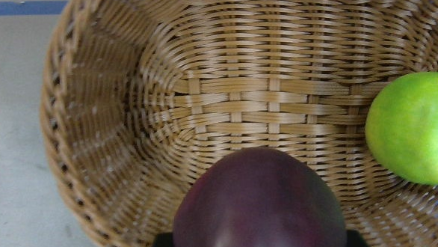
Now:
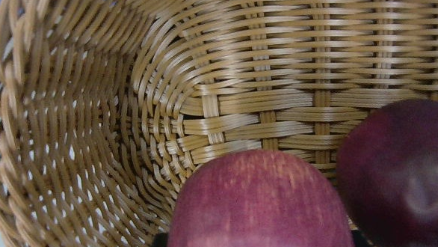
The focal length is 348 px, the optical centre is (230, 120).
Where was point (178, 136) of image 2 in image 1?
[169, 107]
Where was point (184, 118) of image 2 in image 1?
[175, 95]
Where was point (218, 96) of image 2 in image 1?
[200, 80]
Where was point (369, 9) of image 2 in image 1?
[308, 24]
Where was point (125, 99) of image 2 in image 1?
[134, 78]
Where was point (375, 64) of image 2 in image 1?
[311, 63]
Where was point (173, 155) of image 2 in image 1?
[165, 121]
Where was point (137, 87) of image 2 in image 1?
[142, 71]
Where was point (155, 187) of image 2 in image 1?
[149, 146]
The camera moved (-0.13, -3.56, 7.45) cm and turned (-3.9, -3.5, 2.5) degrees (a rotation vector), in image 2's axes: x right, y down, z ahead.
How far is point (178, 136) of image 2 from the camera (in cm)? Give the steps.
In image 1: (169, 107)
Lens distortion: small
Corrected for the turn = (169, 107) rotated by (3.9, 3.5, -2.5) degrees = (189, 86)
Parallax in y = 86 - 136 = -50 px
Pixels from centre = 86 - 120 = -34 px
Depth = (focal length * move down - pixels from centre * move ahead) / parallax = (348 * (-3.56) - (-34) * 7.45) / (-50) = (-1238.88 - (-253.3)) / (-50) = -985.58 / (-50) = 19.7 cm
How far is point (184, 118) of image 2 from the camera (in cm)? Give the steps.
In image 1: (175, 95)
Lens distortion: small
Corrected for the turn = (175, 95) rotated by (3.9, 3.5, -2.5) degrees = (195, 73)
Parallax in y = 73 - 118 = -45 px
Pixels from centre = 73 - 120 = -47 px
Depth = (focal length * move down - pixels from centre * move ahead) / parallax = (348 * (-3.56) - (-47) * 7.45) / (-45) = (-1238.88 - (-350.15)) / (-45) = -888.73 / (-45) = 19.7 cm
